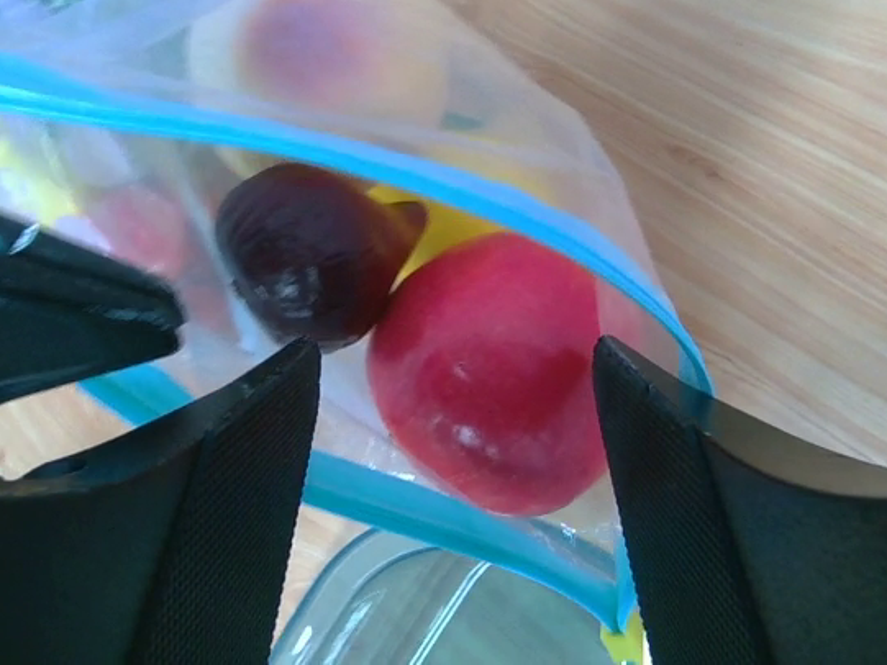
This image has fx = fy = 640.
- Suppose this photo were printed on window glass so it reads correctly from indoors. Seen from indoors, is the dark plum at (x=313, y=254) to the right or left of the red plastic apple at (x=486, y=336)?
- Left.
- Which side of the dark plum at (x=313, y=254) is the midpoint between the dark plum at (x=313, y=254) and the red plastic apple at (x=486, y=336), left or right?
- Right.
